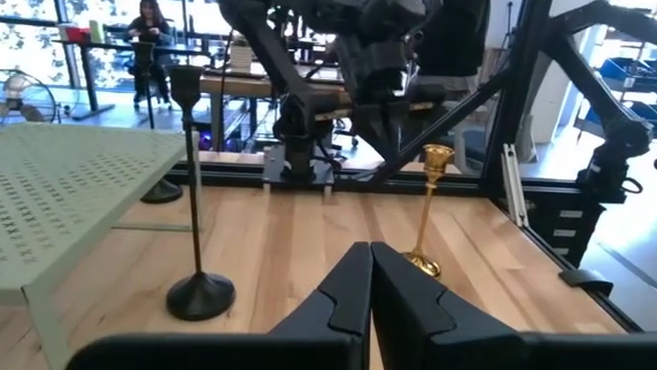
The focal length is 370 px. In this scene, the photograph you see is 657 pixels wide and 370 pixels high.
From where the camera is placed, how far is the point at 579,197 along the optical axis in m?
0.741

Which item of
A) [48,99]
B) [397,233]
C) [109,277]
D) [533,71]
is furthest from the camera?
[48,99]

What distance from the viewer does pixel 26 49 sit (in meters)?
3.528

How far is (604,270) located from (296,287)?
2.487 meters

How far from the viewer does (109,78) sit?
3.623 meters

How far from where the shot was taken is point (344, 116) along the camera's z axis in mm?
505

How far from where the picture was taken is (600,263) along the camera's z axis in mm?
2254

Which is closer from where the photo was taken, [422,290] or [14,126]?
[422,290]

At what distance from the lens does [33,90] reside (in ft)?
11.031

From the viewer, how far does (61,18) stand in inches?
139.09

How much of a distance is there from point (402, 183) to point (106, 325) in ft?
1.773

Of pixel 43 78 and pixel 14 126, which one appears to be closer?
pixel 14 126

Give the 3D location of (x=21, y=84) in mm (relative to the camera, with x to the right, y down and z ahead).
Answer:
(-2694, -880, 3323)

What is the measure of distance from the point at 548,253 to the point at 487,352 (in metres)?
0.603

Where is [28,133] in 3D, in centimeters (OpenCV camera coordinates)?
(-35.5, -6.0, 44.6)

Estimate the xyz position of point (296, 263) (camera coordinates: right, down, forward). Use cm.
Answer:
(-4.1, 10.3, 48.4)

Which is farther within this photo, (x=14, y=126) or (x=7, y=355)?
(x=14, y=126)

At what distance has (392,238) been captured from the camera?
0.561 metres

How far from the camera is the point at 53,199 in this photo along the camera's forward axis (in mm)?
295

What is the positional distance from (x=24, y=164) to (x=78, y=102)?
3881 mm

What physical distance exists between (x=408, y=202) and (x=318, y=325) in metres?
0.651

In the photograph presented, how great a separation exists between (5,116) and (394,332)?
4152 millimetres

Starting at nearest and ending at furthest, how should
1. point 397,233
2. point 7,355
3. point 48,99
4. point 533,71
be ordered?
point 7,355
point 397,233
point 533,71
point 48,99
